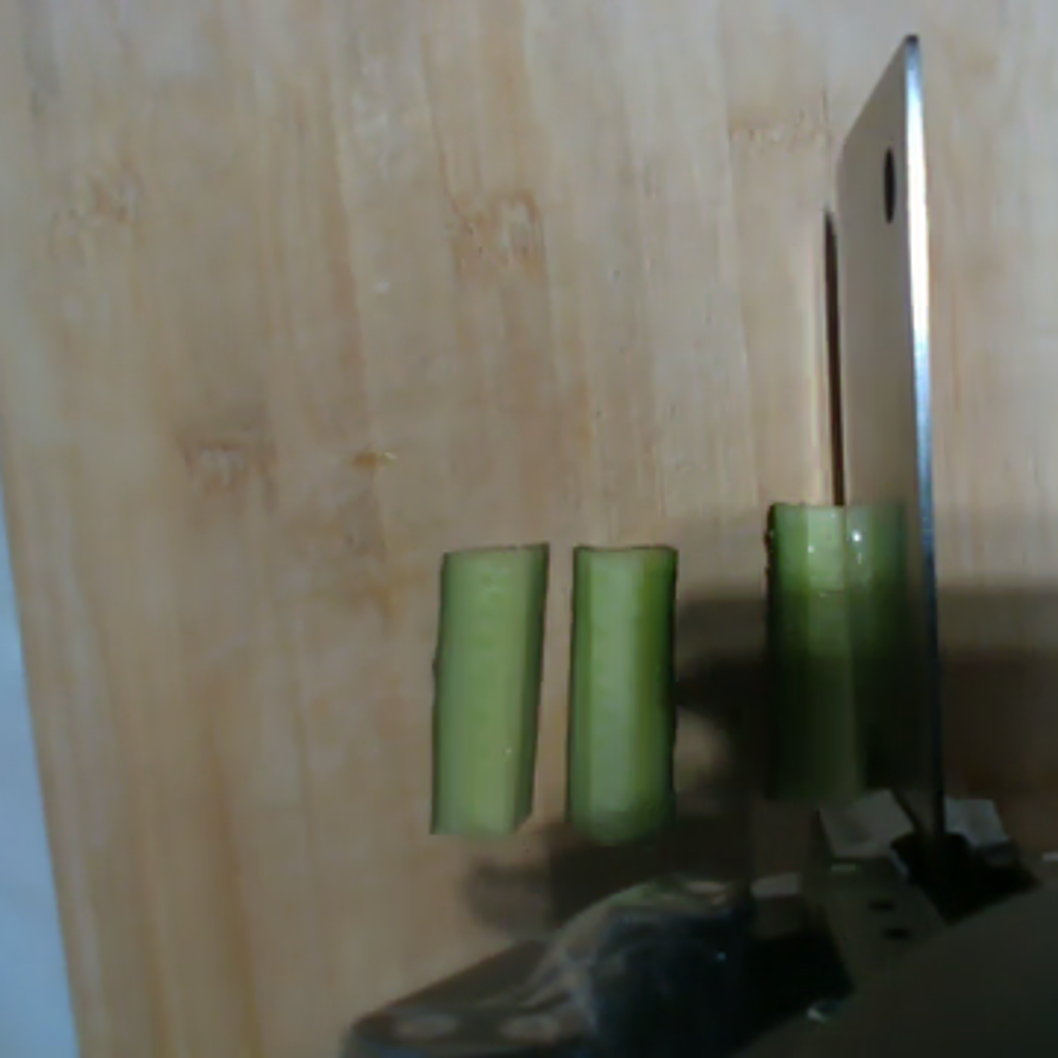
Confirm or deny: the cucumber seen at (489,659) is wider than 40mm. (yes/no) no
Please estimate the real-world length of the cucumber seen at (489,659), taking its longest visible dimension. Roughly 60mm at its longest.
